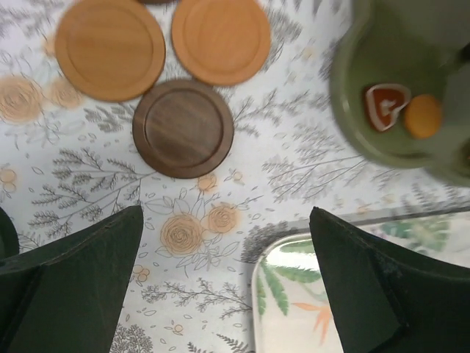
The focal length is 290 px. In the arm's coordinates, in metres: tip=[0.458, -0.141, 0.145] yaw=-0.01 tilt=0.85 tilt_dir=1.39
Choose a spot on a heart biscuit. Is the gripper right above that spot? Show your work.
Heart biscuit: at (385, 105)
Going straight down, the gripper lands at: (203, 193)
Error right in the picture ≈ 0.175 m
Error up in the picture ≈ 0.085 m
Picture right, in the arm's axes = (cos(yaw), sin(yaw)) = (cos(-0.01), sin(-0.01)) = (1.000, -0.010)
Picture up, in the arm's axes = (-sin(yaw), cos(yaw)) = (0.010, 1.000)
Move = error right × picture right + error up × picture up = 0.175 × (1.000, -0.010) + 0.085 × (0.010, 1.000) = (0.176, 0.083) m
New position = tip + move = (0.458, -0.141) + (0.176, 0.083) = (0.634, -0.058) m
Length of the move = √(0.176² + 0.083²) = 0.195 m
Lined up (within 0.02 m)? 0.195 ≥ 0.02, so no
